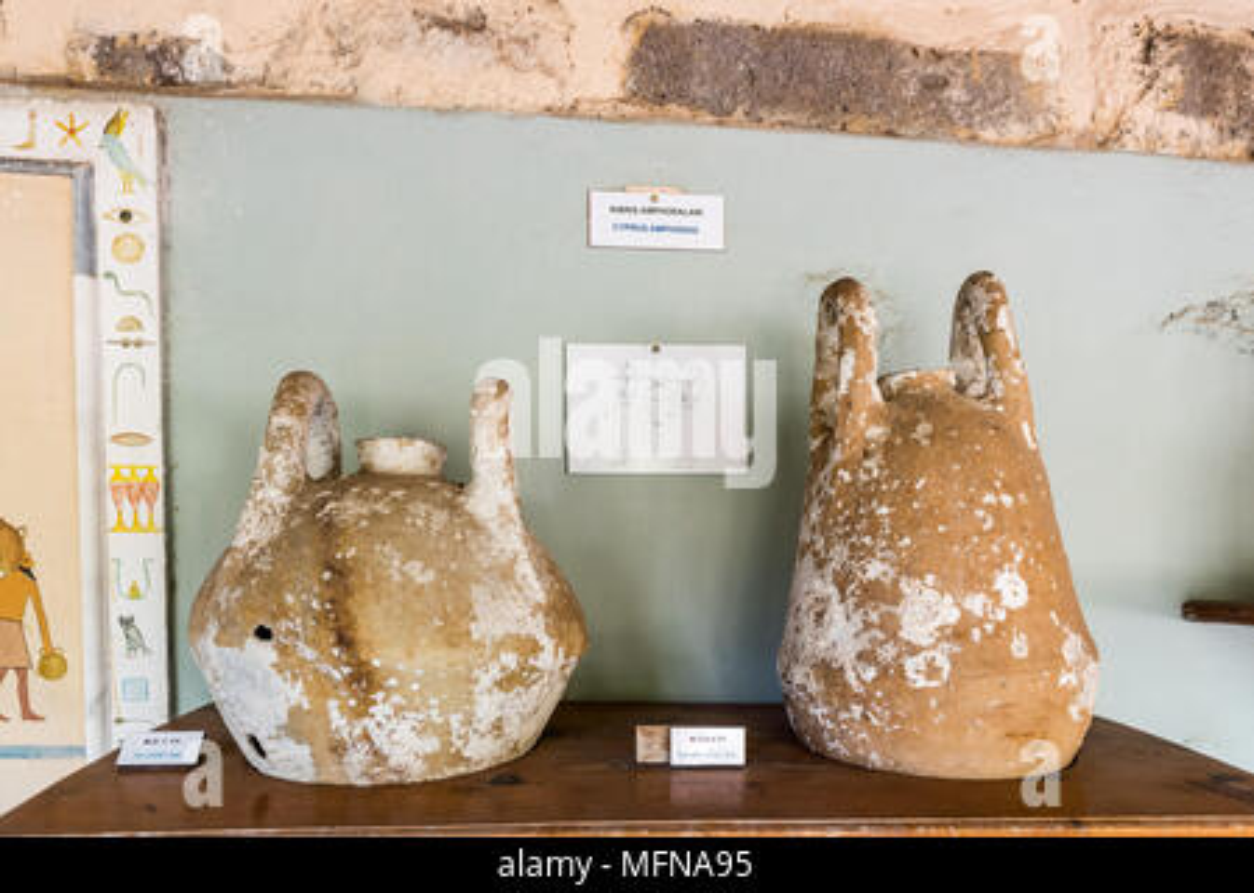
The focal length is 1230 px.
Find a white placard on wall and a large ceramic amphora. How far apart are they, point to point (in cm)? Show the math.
White placard on wall: pixel (657, 408), depth ≈ 202.6 cm
Large ceramic amphora: pixel (931, 559), depth ≈ 161.0 cm
Difference across the image ≈ 40.5 cm
Depth difference = 202.6 - 161.0 = 41.6 cm
Straight-line distance = sqrt(difference across the image^2 + depth difference^2) = sqrt(40.5^2 + 41.6^2) = 58.1 cm
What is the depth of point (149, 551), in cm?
195.3
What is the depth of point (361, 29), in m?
1.99
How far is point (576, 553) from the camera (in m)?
2.02
